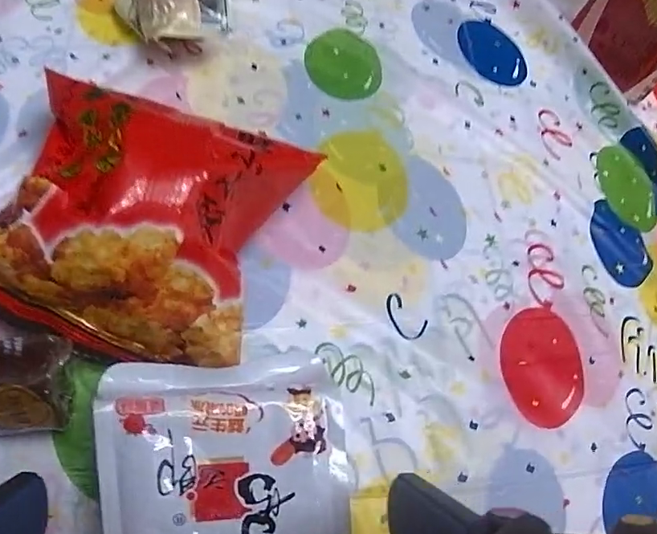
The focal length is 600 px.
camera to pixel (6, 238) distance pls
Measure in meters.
It's about 0.152 meters away.
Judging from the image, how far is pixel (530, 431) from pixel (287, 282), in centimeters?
I'd say 11.2 centimeters.
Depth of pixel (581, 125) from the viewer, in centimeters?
Roughly 30.9 centimeters.
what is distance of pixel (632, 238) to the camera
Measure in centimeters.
Estimated at 28.1 centimeters.
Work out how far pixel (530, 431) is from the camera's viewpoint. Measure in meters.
Depth: 0.221 meters.
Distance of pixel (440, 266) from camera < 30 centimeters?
yes
